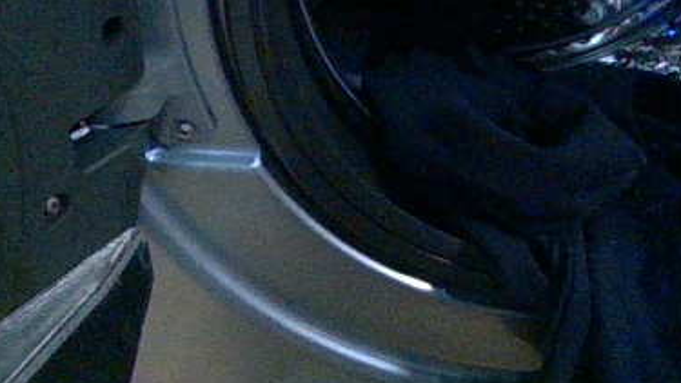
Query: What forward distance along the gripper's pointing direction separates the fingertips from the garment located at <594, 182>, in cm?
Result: 23.5
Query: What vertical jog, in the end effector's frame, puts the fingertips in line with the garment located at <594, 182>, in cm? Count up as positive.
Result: -15.0
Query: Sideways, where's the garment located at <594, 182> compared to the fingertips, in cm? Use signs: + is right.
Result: 10.8
